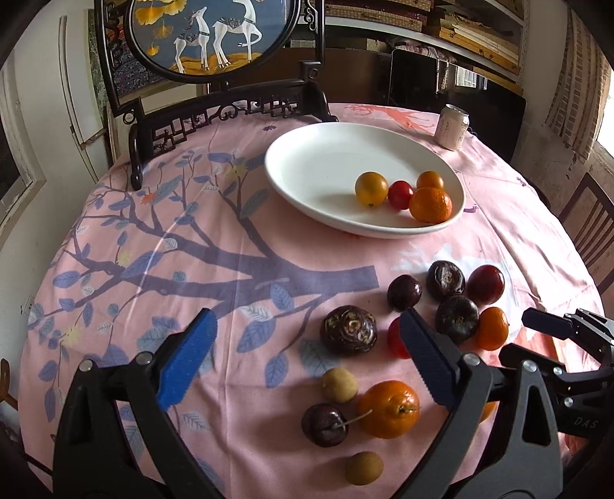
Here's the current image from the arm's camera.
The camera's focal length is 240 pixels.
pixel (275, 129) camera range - 16.2 inches
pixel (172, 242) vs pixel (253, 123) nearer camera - Pixel (172, 242)
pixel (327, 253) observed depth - 8.5 inches
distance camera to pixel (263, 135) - 15.4 inches
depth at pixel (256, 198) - 10.3 inches
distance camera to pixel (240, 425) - 4.7 inches
